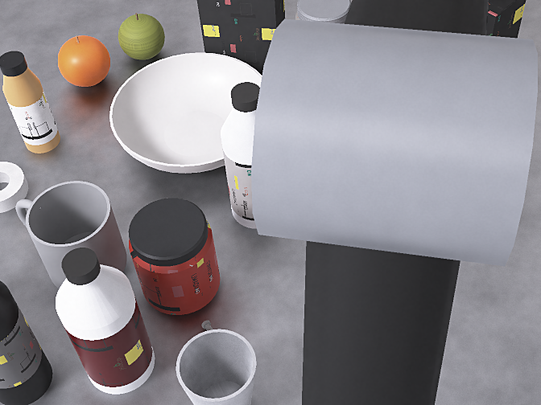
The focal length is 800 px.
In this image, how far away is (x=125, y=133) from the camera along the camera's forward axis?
0.98 metres

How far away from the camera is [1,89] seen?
3.572 feet

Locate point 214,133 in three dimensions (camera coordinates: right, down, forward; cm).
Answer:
(-7.0, -8.6, 100.7)

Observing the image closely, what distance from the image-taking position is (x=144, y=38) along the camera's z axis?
1.07m

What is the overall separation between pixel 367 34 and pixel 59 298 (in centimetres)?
49.3

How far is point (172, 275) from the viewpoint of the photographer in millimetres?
783

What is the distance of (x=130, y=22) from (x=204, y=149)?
22.3cm

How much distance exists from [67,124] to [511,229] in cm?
84.7

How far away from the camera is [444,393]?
77.3cm

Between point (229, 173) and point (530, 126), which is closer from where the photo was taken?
point (530, 126)

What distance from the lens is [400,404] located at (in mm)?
357

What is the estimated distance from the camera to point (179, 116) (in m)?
1.03

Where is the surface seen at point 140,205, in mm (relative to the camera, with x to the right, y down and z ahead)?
(-153, 3, 945)

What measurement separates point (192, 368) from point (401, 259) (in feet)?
1.58

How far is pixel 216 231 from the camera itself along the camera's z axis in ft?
3.00

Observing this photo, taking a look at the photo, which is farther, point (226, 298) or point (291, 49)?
point (226, 298)
